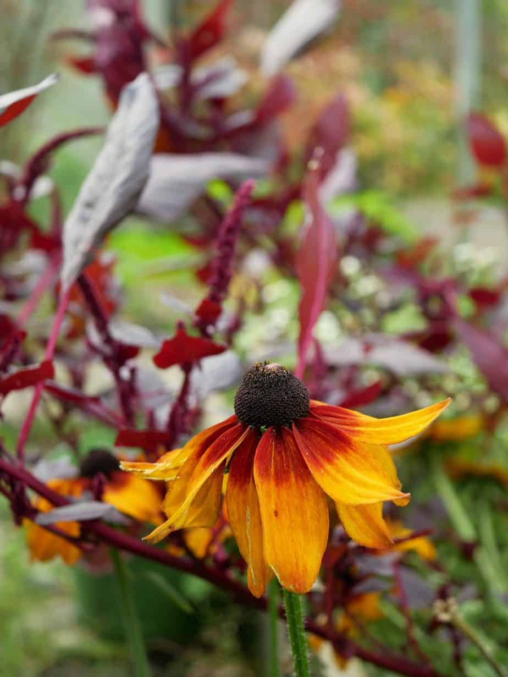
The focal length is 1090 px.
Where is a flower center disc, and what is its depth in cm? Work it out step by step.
Location: (270, 396)
Opposite edges: (235, 397), (308, 396)
Size in pixels = √((308 - 235)² + (397 - 396)²) = 73 px
True size ≈ 1.9 cm
Distance from the camera = focal length × true size / size in pixels = 1090 × 1.9 / 73 = 28.4 cm
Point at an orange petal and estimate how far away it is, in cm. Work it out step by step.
Location: (247, 515)
Opposite edges: (239, 446), (257, 596)
Size in pixels = √((257 - 239)² + (596 - 446)²) = 151 px
True size ≈ 3.8 cm
Distance from the camera = focal length × true size / size in pixels = 1090 × 3.8 / 151 = 27.4 cm
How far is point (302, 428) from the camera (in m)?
0.285
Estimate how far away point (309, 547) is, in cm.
26.5
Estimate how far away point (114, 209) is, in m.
0.337
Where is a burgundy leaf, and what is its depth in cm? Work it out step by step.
Location: (314, 265)
Opposite edges: (300, 375), (316, 166)
Size in pixels = √((316 - 300)² + (375 - 166)²) = 210 px
True size ≈ 7.0 cm
Distance from the camera = focal length × true size / size in pixels = 1090 × 7.0 / 210 = 36.3 cm
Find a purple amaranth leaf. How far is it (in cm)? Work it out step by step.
Location: (114, 176)
Opposite edges: (65, 289), (152, 85)
Size in pixels = √((152 - 65)² + (289 - 85)²) = 222 px
True size ≈ 7.1 cm
Distance from the camera = focal length × true size / size in pixels = 1090 × 7.1 / 222 = 34.9 cm
